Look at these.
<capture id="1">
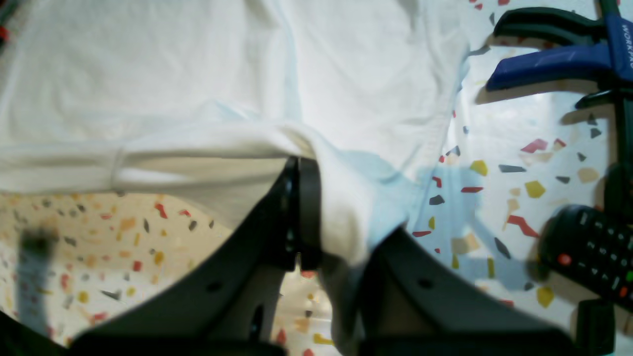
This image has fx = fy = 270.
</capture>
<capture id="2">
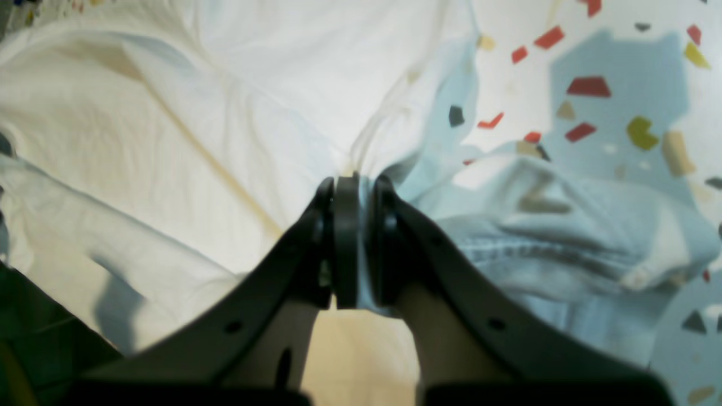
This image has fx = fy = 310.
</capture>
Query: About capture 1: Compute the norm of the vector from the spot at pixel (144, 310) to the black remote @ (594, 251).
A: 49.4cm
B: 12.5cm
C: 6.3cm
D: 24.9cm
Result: D
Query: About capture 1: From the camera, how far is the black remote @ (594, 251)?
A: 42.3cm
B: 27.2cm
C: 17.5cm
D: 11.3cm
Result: C
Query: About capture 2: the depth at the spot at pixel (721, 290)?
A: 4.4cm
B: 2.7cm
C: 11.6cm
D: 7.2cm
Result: C
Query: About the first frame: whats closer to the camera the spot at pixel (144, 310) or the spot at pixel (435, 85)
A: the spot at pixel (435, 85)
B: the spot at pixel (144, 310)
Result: B
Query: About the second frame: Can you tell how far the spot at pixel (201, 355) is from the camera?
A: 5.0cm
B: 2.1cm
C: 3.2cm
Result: A
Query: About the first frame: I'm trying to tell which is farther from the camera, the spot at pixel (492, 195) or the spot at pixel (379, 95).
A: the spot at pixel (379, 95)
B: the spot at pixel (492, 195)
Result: A
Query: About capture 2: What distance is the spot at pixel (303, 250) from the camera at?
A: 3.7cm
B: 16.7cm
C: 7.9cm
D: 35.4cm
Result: C
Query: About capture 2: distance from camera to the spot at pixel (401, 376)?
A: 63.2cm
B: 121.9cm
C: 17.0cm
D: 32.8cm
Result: C
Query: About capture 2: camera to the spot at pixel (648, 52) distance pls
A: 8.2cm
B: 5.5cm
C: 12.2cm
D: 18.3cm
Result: C
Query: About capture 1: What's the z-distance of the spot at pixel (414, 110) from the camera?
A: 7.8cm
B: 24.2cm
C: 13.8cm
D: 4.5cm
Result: B
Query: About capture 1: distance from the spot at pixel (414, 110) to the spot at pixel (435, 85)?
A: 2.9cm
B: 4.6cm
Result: A
